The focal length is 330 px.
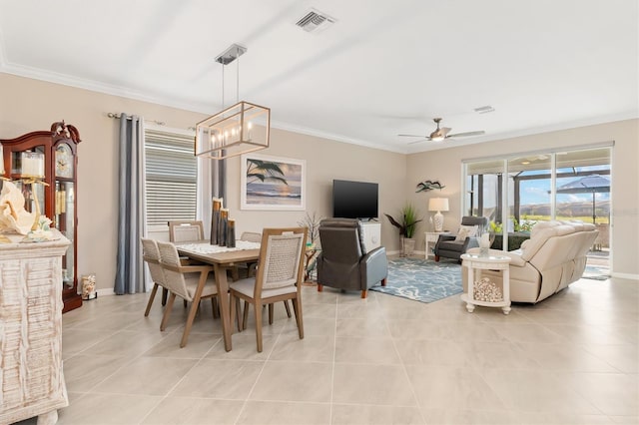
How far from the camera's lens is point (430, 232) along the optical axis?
7191 millimetres

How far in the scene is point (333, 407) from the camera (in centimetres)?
182

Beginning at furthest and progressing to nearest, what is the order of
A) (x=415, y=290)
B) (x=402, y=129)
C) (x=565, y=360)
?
(x=402, y=129) → (x=415, y=290) → (x=565, y=360)

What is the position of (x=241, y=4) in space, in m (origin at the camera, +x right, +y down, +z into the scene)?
(-0.58, -1.54, 2.43)

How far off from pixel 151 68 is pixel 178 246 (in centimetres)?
198

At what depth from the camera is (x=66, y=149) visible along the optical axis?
3559 millimetres

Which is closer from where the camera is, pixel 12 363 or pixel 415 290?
pixel 12 363

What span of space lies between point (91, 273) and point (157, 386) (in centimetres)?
263

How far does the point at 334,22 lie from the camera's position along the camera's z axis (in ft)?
8.67

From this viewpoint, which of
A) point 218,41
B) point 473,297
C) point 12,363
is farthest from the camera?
point 473,297

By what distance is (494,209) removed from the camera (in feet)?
22.8

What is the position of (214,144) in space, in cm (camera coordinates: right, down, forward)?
(-114, -74, 355)

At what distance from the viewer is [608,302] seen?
152 inches

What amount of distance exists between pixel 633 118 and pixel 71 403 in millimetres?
7583

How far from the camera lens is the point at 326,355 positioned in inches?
96.8

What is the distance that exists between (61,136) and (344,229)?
320cm

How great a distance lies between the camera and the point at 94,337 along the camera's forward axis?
275 centimetres

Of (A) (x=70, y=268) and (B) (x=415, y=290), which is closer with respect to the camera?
(A) (x=70, y=268)

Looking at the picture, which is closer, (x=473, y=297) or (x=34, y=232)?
(x=34, y=232)

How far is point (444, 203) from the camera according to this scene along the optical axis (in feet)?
23.9

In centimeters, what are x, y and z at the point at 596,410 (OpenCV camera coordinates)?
(152, 109, 180)

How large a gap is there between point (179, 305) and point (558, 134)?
6781 millimetres

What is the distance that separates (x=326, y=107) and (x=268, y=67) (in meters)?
1.53
